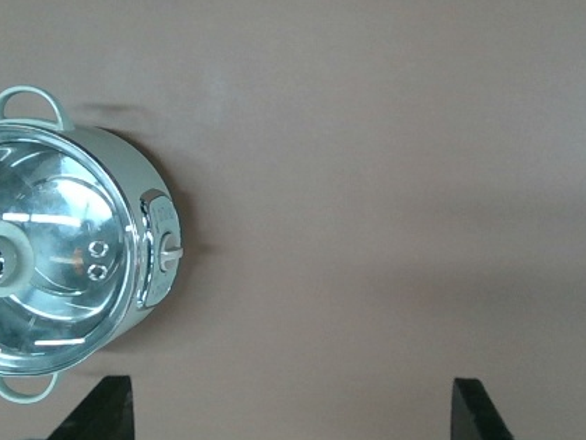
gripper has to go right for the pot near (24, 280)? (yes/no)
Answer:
no
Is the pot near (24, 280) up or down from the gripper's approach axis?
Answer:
It's down.
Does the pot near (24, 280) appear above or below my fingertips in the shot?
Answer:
In the shot, the pot near (24, 280) is above the fingertips.
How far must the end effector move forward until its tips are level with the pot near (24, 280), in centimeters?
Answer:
About 32.2 cm, forward only.
